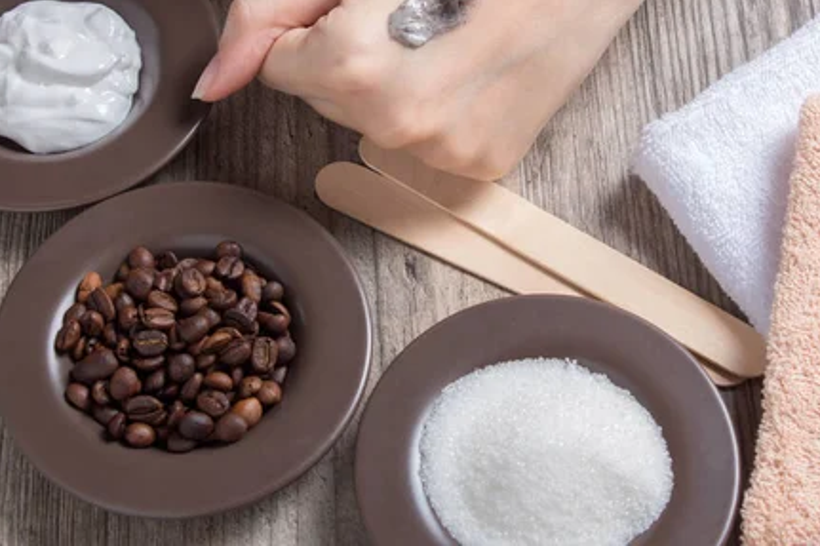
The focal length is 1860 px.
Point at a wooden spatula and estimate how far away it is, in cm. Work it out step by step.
Position in the image: (438, 233)
Endpoints: (320, 175), (739, 381)
Span in the image = √((739 − 320)² + (381 − 175)²) = 467 px
Actual span ≈ 15.0 cm
Distance = focal length × actual span ÷ span in the image = 1860 × 15.0 ÷ 467 = 59.7 cm
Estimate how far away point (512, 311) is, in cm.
56.4
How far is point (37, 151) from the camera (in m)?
0.586
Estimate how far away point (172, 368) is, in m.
0.557
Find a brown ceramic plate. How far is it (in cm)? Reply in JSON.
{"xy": [198, 468], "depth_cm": 54.2}
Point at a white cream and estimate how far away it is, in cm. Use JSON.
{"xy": [52, 75], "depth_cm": 58.7}
